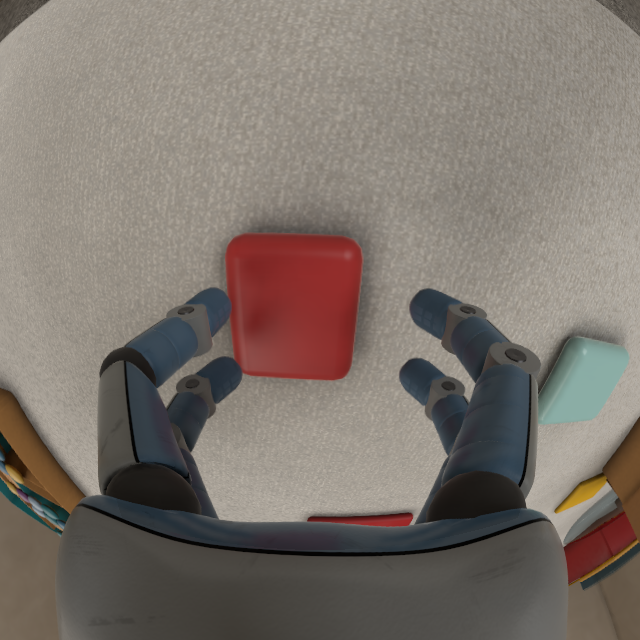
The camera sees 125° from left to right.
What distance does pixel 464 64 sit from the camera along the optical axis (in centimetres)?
10.9

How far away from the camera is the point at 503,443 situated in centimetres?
4.4

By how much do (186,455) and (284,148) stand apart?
5.94 inches

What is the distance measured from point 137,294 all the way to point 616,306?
401mm

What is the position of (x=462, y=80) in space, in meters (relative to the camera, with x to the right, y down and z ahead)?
(0.082, -0.137, 0.114)

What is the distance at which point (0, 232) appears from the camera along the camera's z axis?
0.484 feet

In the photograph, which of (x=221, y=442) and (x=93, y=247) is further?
(x=221, y=442)

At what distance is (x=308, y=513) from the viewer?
29.4cm

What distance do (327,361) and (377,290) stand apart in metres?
0.052

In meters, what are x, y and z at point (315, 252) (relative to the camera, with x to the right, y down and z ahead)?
(-0.002, -0.033, 0.141)

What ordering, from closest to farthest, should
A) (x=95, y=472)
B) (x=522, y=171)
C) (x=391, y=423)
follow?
(x=522, y=171) → (x=391, y=423) → (x=95, y=472)

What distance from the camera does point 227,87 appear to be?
0.121m

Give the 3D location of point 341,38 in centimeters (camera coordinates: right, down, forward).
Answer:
(1.2, -15.4, 10.7)

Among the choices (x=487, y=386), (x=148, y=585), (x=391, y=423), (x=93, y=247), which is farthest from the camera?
(x=391, y=423)

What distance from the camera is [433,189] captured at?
145 mm

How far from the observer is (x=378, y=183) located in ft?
0.478

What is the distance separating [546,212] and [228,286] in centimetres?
20.7

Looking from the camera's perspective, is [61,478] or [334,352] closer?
[334,352]

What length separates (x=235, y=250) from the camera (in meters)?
0.142

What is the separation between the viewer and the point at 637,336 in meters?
0.185

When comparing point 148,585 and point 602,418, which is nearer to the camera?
point 148,585

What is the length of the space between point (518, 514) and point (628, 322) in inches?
12.68

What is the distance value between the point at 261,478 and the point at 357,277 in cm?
22.7
